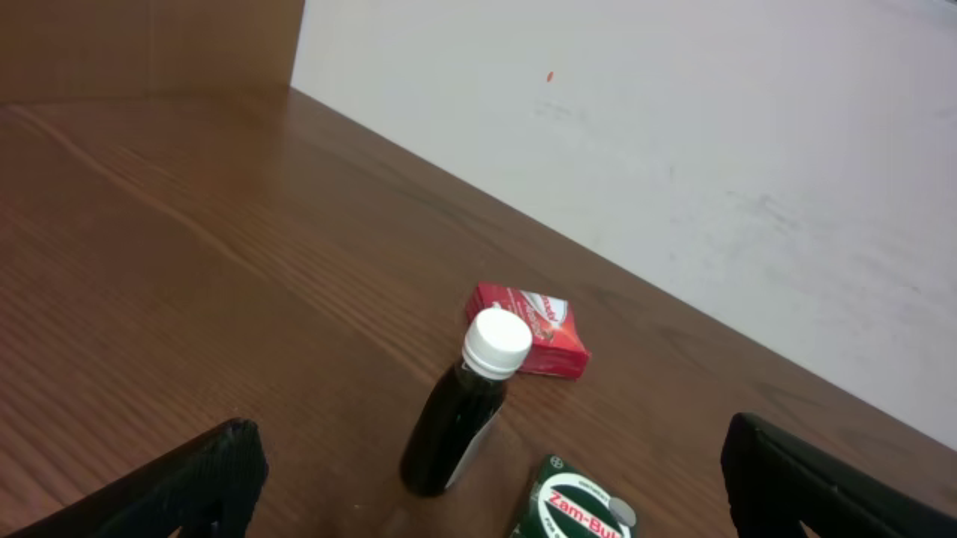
Determine if the red box at (559, 356) is positioned left of the end effector.
Answer: No.
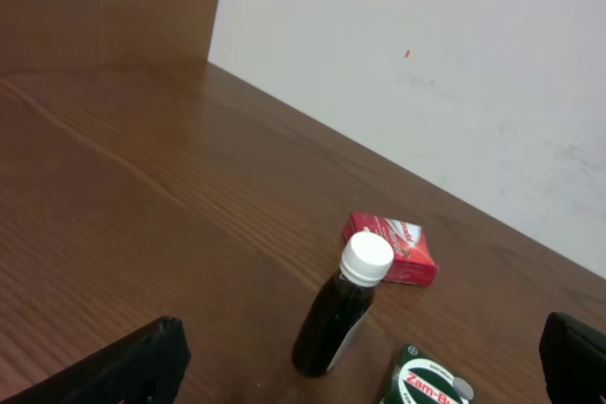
Determine if the green Zam-Buk box at (423, 386) is positioned left of the end effector.
Answer: No.
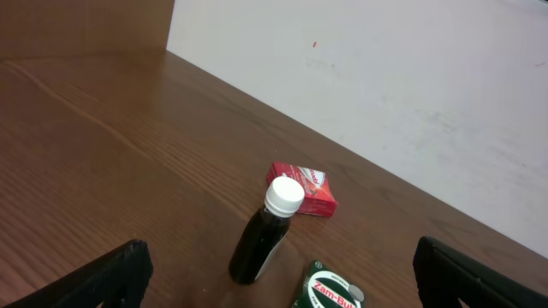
Determine if the red box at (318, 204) is positioned left of the end effector.
Answer: No.
